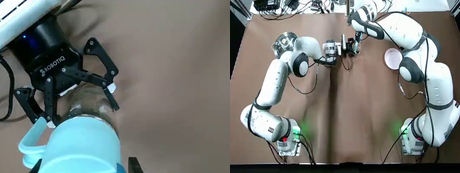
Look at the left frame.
Input: the 3d offset from hand to the jar near (92, 105) in hand frame
Give it in centimeters. No need to be exact.
Output: right 0, up 5, forward 5
Input: how far the lid near (78, 165) from gripper fingers
Give it in centimeters. No need to be exact. Digits only.
Output: 5
